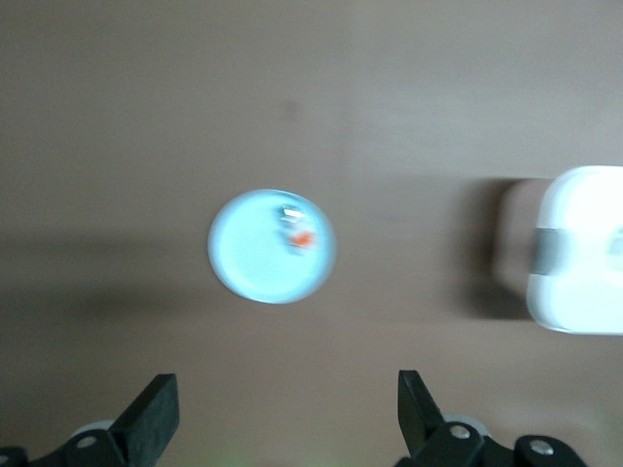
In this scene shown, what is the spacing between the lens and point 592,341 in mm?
725

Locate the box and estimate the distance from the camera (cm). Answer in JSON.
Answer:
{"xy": [582, 247], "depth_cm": 51.3}

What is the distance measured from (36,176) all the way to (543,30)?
825 mm

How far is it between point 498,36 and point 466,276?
1.311ft

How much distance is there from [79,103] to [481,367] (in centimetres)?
80.6

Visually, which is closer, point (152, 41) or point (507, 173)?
point (152, 41)

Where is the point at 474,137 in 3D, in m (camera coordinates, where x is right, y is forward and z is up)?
(0.265, 0.625, 0.166)

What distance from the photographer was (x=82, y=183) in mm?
565

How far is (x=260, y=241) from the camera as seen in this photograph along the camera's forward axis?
61.0cm

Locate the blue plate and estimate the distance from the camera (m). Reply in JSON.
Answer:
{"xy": [271, 245], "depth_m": 0.614}

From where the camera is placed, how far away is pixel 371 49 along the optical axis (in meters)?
0.581

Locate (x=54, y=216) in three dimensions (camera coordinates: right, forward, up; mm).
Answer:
(-396, 569, 32)

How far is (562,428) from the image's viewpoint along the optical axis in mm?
753

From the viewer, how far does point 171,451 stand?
0.661 meters

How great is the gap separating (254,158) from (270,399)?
1.371ft

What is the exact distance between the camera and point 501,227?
25.80 inches

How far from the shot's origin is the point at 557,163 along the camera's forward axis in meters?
0.651

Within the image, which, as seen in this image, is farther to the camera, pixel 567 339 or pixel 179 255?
pixel 567 339

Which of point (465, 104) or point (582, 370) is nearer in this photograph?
point (465, 104)
